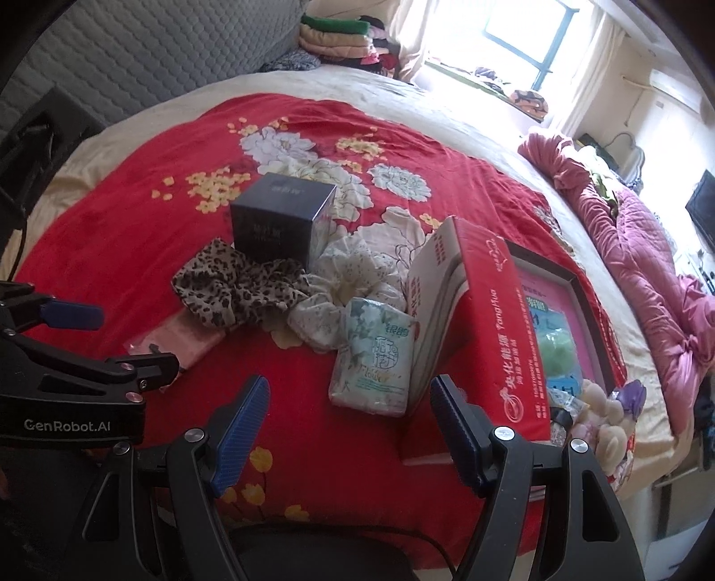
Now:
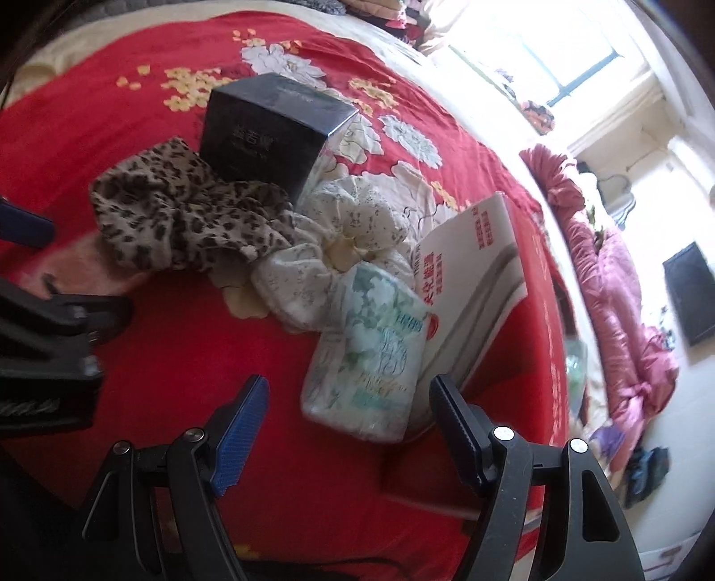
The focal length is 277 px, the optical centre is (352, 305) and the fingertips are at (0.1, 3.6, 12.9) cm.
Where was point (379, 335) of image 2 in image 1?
[371, 341]
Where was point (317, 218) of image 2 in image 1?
[324, 274]
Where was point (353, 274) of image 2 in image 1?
[350, 306]
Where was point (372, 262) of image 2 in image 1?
[368, 295]
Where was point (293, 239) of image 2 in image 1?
[310, 292]
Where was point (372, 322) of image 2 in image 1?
[364, 334]
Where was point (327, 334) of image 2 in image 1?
[341, 349]
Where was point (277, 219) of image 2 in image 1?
[296, 282]
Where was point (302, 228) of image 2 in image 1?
[314, 284]
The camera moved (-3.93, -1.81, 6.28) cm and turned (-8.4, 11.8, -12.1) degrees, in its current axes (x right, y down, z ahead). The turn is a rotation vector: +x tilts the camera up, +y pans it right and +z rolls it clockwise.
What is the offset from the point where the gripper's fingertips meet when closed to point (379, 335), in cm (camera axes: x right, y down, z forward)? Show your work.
In image 1: (371, 341)
Lens distortion: small
With the camera's turn undone = (371, 341) rotated by (8.4, -11.8, 12.1) degrees = (310, 298)
Parallax in x = 310 − 379 = -69 px
Pixels from centre = 310 − 352 = -42 px
Depth = (focal length × move right − pixels from centre × move ahead) / parallax = (277 × (-3.93) − (-42) × 6.28) / (-69) = (-1088.61 − (-263.76)) / (-69) = -824.85 / (-69) = 12.0 cm
Right of the camera = (x − centre x) × depth / focal length = (379 − 352) × 12.0 / 277 = 1.2 cm
Down from the camera = (y − centre y) × depth / focal length = (335 − 305) × 12.0 / 277 = 1.3 cm
Offset = (right, down, depth) − fingertips = (1.2, 1.3, 12.0) − (0.1, 3.6, 12.9) = (1.1, -2.3, -0.9) cm
Between the fingers? no
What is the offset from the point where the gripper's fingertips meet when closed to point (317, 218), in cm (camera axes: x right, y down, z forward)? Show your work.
In image 1: (324, 274)
Lens distortion: small
With the camera's turn undone = (324, 274) rotated by (8.4, -11.8, 12.1) degrees = (275, 218)
Parallax in x = 275 − 317 = -42 px
Pixels from centre = 275 − 352 = -77 px
Depth = (focal length × move right − pixels from centre × move ahead) / parallax = (277 × (-3.93) − (-77) × 6.28) / (-42) = (-1088.61 − (-483.56)) / (-42) = -605.05 / (-42) = 14.4 cm
Right of the camera ≈ -1.9 cm
Down from the camera ≈ -4.7 cm
Offset = (right, down, depth) − fingertips = (-1.9, -4.7, 14.4) − (0.1, 3.6, 12.9) = (-2.0, -8.3, 1.5) cm
Between the fingers? no
